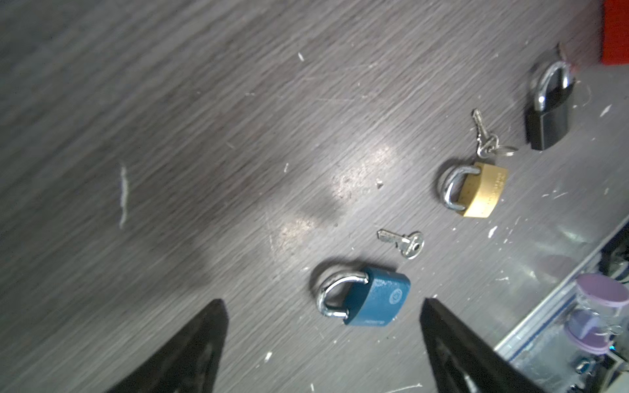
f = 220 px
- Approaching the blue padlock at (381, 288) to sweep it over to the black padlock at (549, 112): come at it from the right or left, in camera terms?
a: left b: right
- a
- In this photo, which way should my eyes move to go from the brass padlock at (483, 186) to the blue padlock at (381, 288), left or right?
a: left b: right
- a
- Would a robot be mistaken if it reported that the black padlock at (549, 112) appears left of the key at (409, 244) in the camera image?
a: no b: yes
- b
